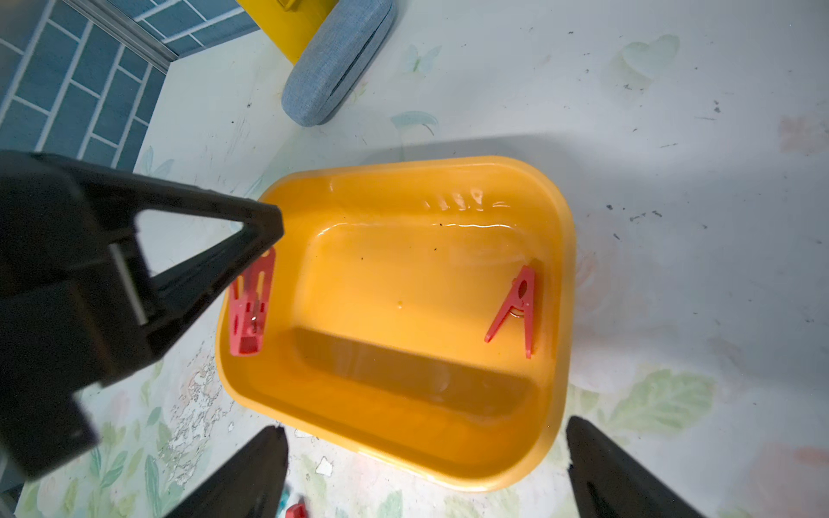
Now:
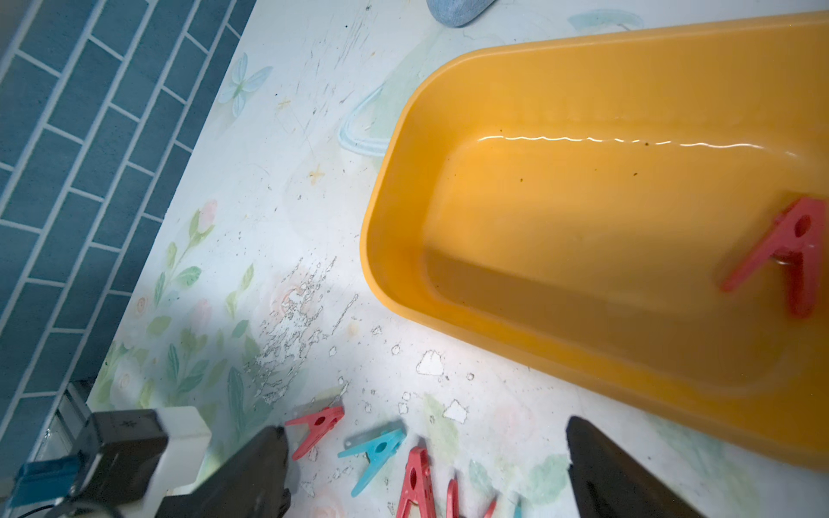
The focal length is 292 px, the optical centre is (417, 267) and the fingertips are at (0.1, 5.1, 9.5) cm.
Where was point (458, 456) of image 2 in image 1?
[328, 506]
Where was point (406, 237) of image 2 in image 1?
[274, 323]
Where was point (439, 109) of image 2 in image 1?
[292, 210]
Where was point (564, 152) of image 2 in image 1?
[388, 234]
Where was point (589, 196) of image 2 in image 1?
[407, 270]
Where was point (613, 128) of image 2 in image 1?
[416, 216]
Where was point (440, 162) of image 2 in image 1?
[301, 249]
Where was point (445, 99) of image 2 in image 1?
[294, 204]
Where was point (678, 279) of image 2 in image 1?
[462, 334]
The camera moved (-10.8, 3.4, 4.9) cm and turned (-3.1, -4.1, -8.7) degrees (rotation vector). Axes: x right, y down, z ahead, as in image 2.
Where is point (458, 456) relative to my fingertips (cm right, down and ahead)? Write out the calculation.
Same point in image 1: (328, 506)
Lens distortion: small
With the camera's turn undone = (328, 506) rotated by (3.1, 4.1, 8.7) degrees = (322, 462)
Disparity in x = 322 - 458 = -136 px
Pixels from centre = 322 - 417 = -95 px
Depth = (focal length * move right - pixels from centre * move ahead) / disparity = (292 * (-10.8) - (-95) * 4.9) / (-136) = (-3153.6 - (-465.5)) / (-136) = -2688.1 / (-136) = 19.8 cm
Right of the camera: about 2.8 cm
Down from the camera: about 12.0 cm
Offset = (right, down, depth) - fingertips = (2.8, 12.0, 19.8) - (0.1, 5.1, 9.5) = (2.7, 6.9, 10.3) cm
Is that point where the fingertips would close? no
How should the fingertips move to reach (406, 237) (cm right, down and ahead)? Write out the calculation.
Same point in image 1: (274, 323)
Lens distortion: small
With the camera's turn undone = (274, 323) rotated by (3.1, 4.1, 8.7) degrees = (295, 286)
Disparity in x = 295 - 406 = -111 px
Pixels from centre = 295 - 417 = -122 px
Depth = (focal length * move right - pixels from centre * move ahead) / disparity = (292 * (-10.8) - (-122) * 4.9) / (-111) = (-3153.6 - (-597.8)) / (-111) = -2555.8 / (-111) = 23.0 cm
Right of the camera: about -0.8 cm
Down from the camera: about -2.2 cm
Offset = (right, down, depth) - fingertips = (-0.8, -2.2, 23.0) - (0.1, 5.1, 9.5) = (-0.9, -7.3, 13.5) cm
Is that point where the fingertips would close? no
